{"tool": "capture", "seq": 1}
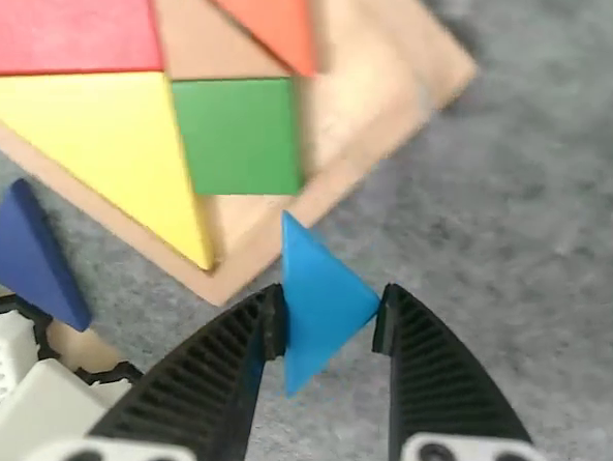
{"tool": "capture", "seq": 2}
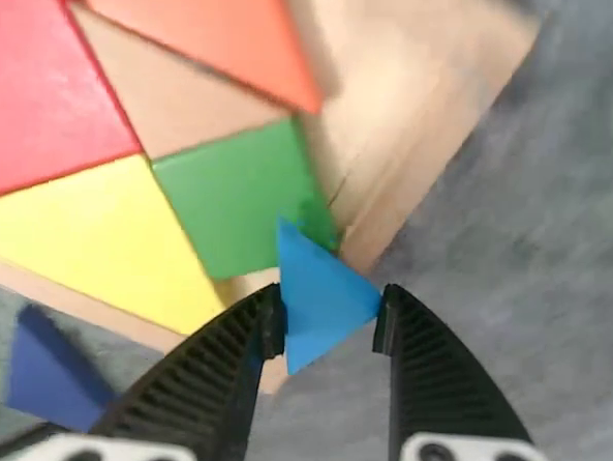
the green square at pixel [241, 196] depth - 11.2 centimeters.
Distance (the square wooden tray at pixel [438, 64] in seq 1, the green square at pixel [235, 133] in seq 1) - 6.1 centimeters.
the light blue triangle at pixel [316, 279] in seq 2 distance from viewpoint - 11.3 centimeters.
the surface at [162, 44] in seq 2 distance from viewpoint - 9.7 centimeters.
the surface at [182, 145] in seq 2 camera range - 10.8 centimeters.
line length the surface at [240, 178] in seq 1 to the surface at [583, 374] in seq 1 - 15.4 centimeters.
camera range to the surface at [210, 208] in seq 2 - 11.5 centimeters.
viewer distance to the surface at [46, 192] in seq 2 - 11.8 centimeters.
